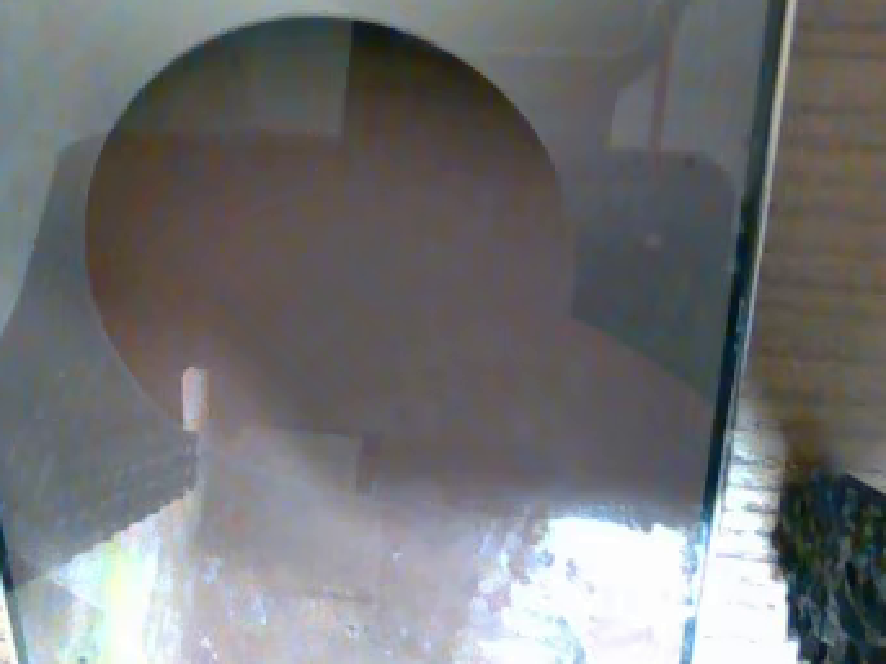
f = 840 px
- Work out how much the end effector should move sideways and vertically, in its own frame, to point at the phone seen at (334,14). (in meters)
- 0.005 m left, 0.055 m up.
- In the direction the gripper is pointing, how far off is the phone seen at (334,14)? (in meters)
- 0.008 m.
